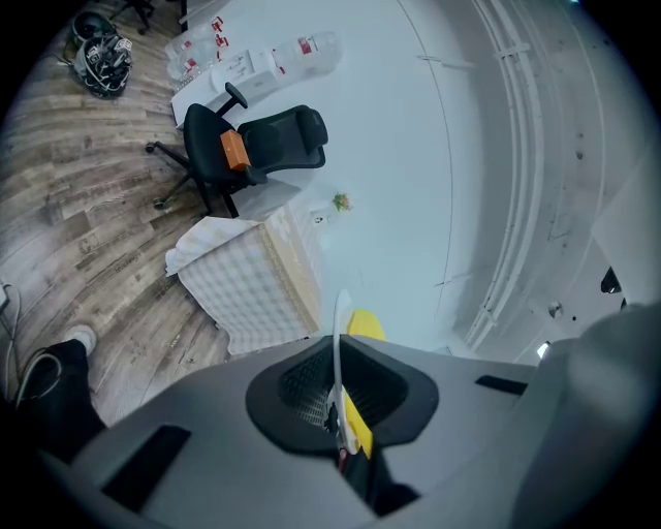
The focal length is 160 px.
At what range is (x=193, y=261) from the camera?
1.833 feet

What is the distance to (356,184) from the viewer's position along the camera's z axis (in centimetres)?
130.6

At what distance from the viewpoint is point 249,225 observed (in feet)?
1.57

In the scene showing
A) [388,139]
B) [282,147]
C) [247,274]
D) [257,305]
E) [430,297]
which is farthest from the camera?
[430,297]

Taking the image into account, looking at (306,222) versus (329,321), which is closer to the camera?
(306,222)

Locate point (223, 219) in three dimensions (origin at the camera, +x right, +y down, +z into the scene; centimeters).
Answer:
(-36.9, -14.2, 45.3)

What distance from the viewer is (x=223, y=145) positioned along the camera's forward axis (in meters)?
0.74

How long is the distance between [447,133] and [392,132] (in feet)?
1.93

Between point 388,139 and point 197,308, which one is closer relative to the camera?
point 197,308

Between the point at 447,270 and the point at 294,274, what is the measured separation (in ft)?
6.76

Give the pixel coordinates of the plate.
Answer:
(336, 356)

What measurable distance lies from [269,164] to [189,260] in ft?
2.90

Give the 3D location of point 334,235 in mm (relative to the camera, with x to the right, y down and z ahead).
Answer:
(5, -265, 1536)

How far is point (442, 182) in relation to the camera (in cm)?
128.2

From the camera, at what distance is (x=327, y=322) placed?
2.18 m

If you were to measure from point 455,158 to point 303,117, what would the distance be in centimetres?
146.5

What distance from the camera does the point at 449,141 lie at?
1.07 metres

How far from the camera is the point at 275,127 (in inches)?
36.68

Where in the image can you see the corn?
(364, 328)
